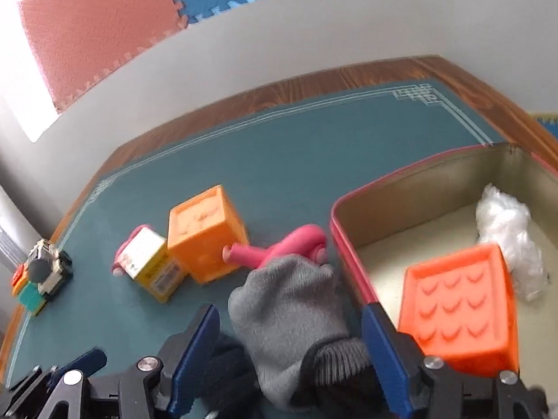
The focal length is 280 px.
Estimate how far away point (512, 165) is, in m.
0.17
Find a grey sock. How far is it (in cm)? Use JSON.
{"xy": [286, 306], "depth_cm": 14.1}
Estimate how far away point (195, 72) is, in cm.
59.3
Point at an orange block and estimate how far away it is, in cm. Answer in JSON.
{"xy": [204, 225], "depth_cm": 20.7}
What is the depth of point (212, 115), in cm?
57.5
